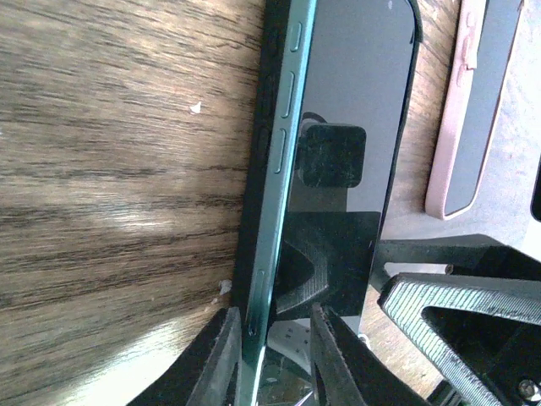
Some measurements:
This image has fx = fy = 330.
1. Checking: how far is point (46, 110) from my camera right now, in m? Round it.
0.06 metres
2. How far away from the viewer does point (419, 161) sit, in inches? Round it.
8 inches
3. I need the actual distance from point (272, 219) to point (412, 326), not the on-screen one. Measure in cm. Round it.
8 centimetres
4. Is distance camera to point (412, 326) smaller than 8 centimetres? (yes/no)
No
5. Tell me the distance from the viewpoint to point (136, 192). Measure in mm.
81 millimetres
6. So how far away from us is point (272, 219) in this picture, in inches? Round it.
4 inches
